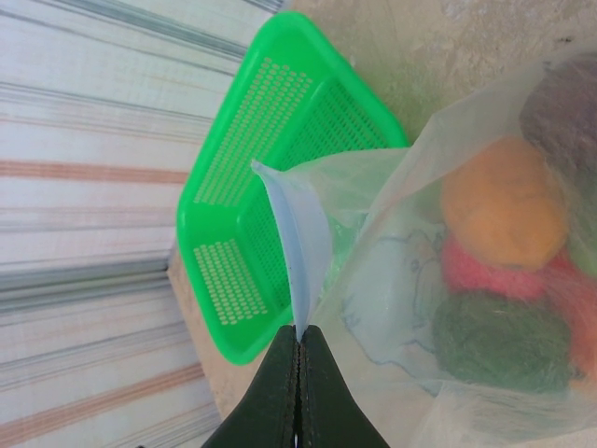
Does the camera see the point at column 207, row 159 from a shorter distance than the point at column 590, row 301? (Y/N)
N

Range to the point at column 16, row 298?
around 70.4 cm

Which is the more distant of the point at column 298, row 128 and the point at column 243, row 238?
the point at column 243, row 238

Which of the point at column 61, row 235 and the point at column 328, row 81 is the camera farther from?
the point at column 61, row 235

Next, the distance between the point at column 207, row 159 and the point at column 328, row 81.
around 18.9 cm

